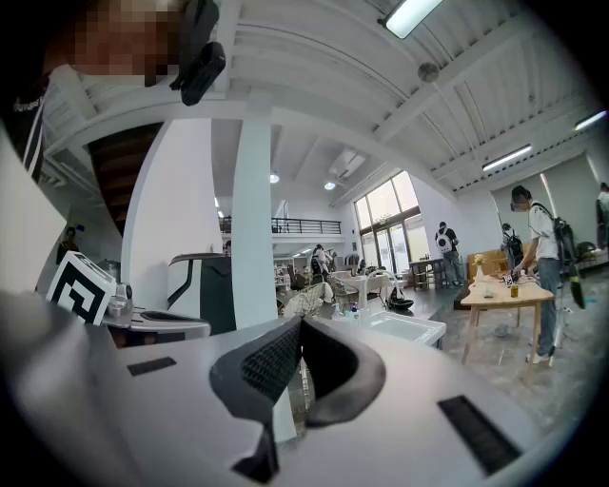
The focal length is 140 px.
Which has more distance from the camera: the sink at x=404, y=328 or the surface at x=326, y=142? The surface at x=326, y=142.
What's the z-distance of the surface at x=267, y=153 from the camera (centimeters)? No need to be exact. 81 centimeters.
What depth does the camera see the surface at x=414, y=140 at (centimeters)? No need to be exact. 156 centimeters.
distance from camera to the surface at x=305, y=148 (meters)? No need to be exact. 5.04 meters.
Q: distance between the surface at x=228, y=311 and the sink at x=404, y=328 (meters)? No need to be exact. 1.23 meters.
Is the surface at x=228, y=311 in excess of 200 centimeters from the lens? No.
